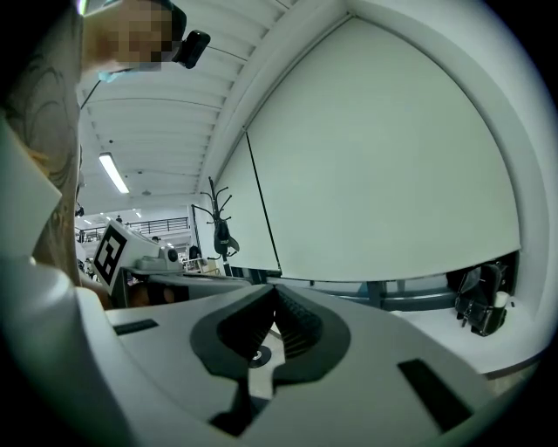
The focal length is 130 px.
* **measured depth of point (255, 246):** 1.62 meters.
* **measured depth of point (394, 223):** 0.54 meters.
* **point (185, 117) z-depth:** 1.36 meters.
* **range to point (185, 120):** 1.40 meters.
* **closer one (point (338, 244), point (204, 201)):** Point (338, 244).
* **3D distance between point (204, 201) and point (338, 244):** 3.45 meters.
* **point (319, 190) distance from viewpoint:** 0.87 meters.
